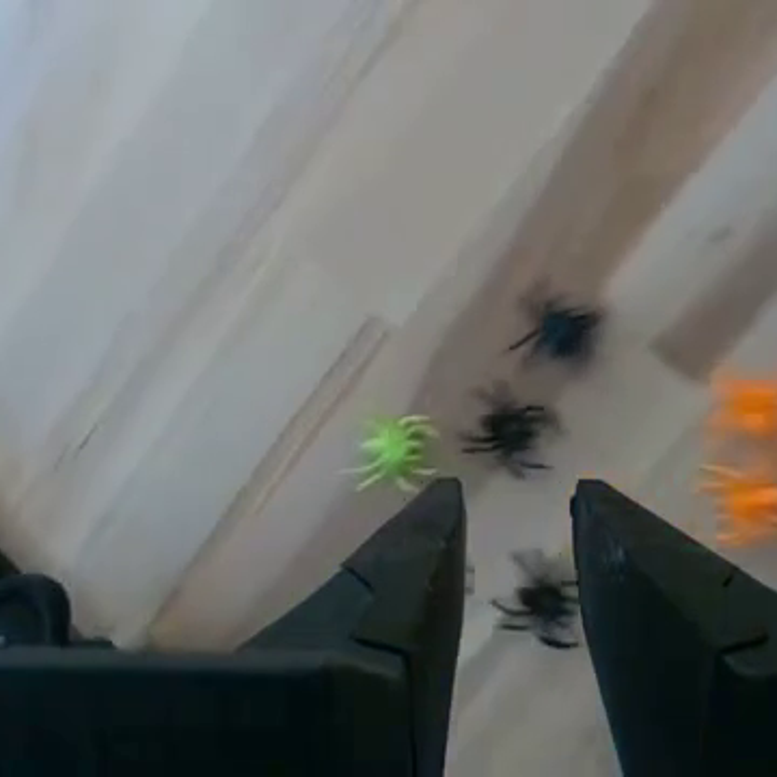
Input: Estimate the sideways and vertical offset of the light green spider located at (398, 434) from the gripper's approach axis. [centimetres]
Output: Left 3.2 centimetres and down 4.0 centimetres
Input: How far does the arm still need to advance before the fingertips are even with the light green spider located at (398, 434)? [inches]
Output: 4.9 inches
